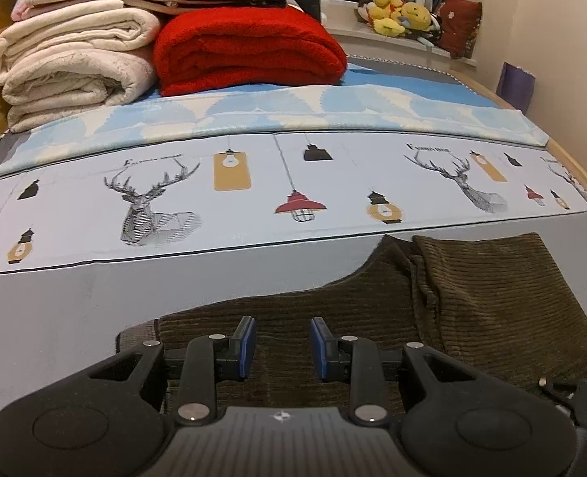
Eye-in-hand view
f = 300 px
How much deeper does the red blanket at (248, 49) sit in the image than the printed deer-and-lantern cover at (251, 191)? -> 22.2 centimeters.
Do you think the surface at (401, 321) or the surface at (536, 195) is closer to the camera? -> The surface at (401, 321).
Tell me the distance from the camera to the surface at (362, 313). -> 30.4 centimeters.
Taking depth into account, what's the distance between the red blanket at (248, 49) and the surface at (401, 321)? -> 75.8 centimeters.
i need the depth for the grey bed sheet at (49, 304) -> 29.0 centimeters.
